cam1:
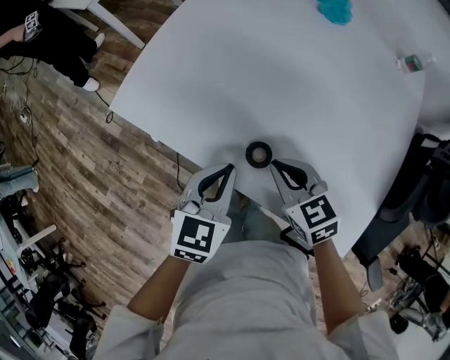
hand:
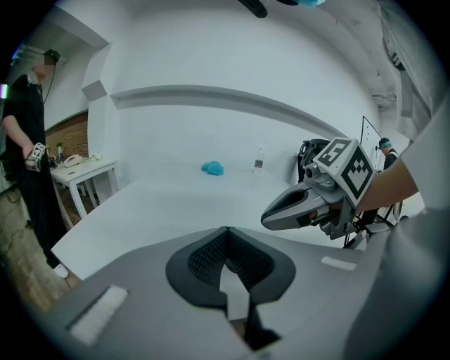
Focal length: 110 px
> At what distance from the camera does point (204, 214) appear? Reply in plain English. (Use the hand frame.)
Point (204, 214) sits 34.4 centimetres from the camera.
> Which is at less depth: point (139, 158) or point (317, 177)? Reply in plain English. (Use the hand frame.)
Depth-wise, of point (139, 158) and point (317, 177), the nearer is point (317, 177).
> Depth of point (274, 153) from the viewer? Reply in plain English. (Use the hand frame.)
Point (274, 153) sits 115.1 centimetres from the camera.
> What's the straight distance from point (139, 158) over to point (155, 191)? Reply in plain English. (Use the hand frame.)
The Euclidean distance from point (139, 158) to point (155, 191) measures 97.2 centimetres.
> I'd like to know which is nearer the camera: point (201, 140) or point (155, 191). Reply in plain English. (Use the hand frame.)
Depth-wise, of point (201, 140) and point (155, 191), the nearer is point (155, 191).
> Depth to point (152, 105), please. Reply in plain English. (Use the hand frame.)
Seen from the camera, point (152, 105) lies at a depth of 86.4 centimetres.
